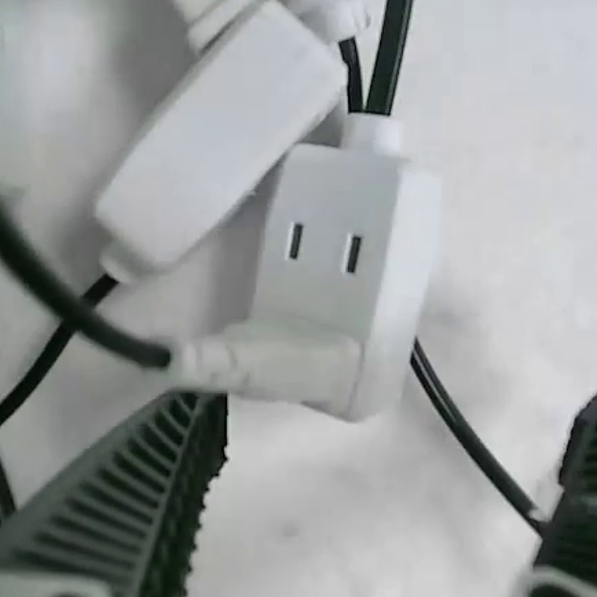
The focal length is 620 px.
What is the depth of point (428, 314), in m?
0.145
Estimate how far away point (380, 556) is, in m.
0.152
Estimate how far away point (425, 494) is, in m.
0.150
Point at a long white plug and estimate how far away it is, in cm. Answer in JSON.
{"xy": [218, 134], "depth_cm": 11.4}
